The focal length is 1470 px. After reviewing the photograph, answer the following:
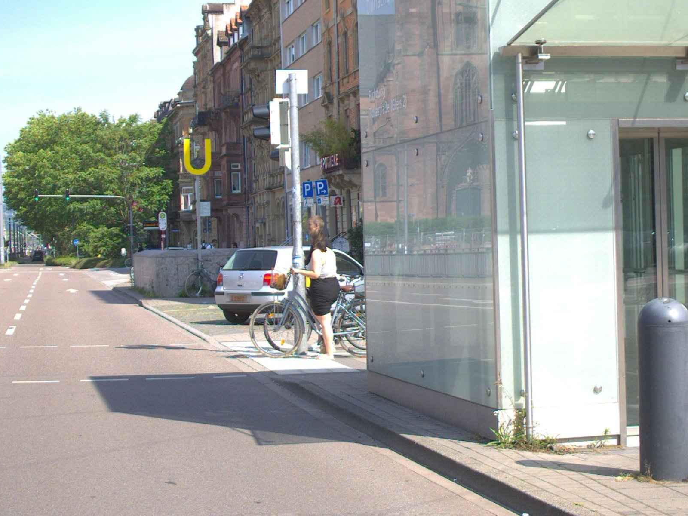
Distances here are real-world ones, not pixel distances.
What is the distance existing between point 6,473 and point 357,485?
236 cm

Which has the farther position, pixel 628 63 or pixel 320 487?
pixel 628 63

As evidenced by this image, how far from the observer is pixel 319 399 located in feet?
43.4

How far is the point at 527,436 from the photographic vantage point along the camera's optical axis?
31.1ft

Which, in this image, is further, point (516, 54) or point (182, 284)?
point (182, 284)

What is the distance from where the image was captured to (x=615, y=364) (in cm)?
973

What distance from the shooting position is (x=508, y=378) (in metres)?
9.51

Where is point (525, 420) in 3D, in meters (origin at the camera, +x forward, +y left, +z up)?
(9.52, -1.17, -1.04)

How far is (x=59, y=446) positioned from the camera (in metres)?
10.7

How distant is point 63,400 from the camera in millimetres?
13680

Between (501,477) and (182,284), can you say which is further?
(182,284)

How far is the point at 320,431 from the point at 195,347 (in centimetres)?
958

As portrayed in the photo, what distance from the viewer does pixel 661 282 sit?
34.1 feet

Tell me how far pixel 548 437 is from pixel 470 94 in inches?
96.9

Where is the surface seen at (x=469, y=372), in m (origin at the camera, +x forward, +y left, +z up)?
(10.28, -0.87, -0.79)

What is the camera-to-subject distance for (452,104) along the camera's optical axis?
10.5 m

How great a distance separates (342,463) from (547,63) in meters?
2.92

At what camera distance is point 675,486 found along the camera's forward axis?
8.06 m

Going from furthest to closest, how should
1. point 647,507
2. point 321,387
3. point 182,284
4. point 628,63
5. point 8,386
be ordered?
1. point 182,284
2. point 8,386
3. point 321,387
4. point 628,63
5. point 647,507

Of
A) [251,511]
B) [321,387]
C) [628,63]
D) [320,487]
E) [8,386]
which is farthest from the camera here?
[8,386]

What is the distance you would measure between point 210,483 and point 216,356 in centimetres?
987

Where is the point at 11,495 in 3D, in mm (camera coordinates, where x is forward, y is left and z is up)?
(8765, 1980, -1401)

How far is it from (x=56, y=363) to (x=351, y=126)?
1915 inches
